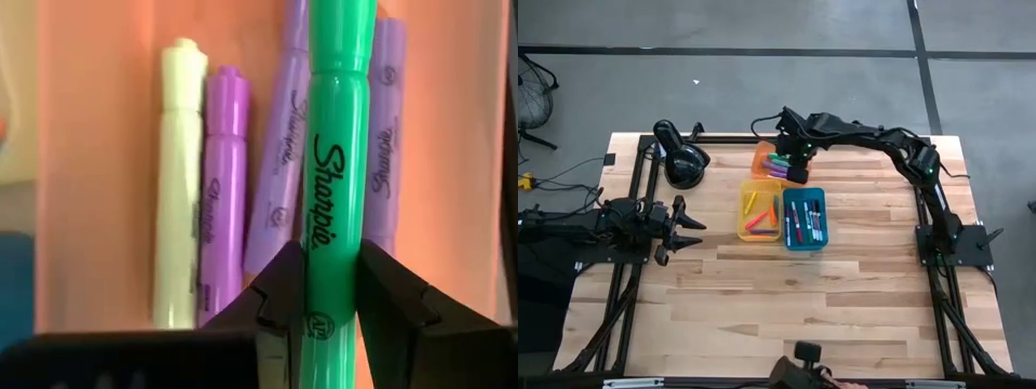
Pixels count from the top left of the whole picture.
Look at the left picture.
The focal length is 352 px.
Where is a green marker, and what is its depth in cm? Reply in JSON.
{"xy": [331, 162], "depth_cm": 8.5}
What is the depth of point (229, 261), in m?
0.141
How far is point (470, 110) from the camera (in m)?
0.165
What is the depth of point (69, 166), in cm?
15.0
